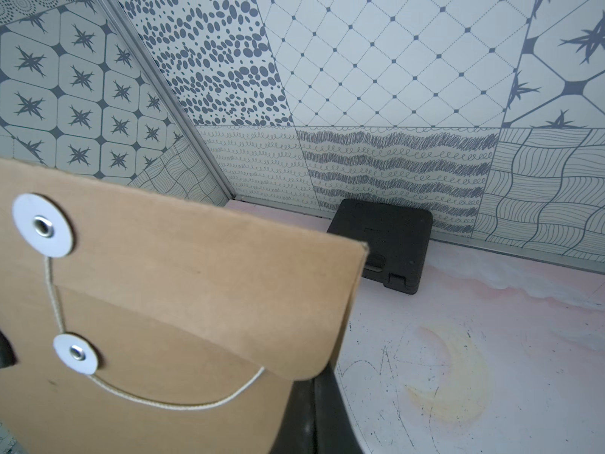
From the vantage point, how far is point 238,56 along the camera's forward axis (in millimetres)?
550

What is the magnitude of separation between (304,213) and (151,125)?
499 millimetres

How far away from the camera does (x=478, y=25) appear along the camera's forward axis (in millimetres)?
336

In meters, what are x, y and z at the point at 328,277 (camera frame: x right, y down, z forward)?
(0.007, 0.013, 0.070)

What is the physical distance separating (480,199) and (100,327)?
61.7 centimetres

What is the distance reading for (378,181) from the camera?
2.005 ft

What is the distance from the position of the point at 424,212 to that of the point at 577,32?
35.3 cm

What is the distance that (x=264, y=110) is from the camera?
624 mm

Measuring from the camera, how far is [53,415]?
174mm

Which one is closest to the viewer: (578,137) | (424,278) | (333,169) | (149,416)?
(149,416)

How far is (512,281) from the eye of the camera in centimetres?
50.2

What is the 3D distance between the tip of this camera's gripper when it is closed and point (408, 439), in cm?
44.6

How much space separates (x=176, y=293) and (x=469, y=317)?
0.561 m

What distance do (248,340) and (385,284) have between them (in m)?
0.515

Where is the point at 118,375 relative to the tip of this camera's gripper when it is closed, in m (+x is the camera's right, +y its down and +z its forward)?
(-0.092, 0.018, 0.031)

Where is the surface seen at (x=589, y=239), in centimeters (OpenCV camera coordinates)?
(55.1, 2.3, 46.9)

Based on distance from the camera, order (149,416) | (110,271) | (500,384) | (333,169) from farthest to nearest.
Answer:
(333,169), (500,384), (149,416), (110,271)

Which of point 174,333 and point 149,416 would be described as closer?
point 174,333

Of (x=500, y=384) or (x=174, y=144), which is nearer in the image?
(x=500, y=384)

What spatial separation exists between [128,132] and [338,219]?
59.6 centimetres

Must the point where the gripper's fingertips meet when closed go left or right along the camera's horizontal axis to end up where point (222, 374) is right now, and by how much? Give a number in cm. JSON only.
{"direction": "left", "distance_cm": 3.6}

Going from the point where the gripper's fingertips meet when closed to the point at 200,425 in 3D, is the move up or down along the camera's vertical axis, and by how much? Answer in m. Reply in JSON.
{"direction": "down", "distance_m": 0.039}

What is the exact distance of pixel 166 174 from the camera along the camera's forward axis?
789 millimetres

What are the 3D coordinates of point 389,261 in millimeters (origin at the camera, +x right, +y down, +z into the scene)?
(187, 68, 539)

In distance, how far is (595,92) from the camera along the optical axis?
1.074ft

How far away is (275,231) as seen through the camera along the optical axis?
2.80 inches

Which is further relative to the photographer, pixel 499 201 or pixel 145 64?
pixel 145 64
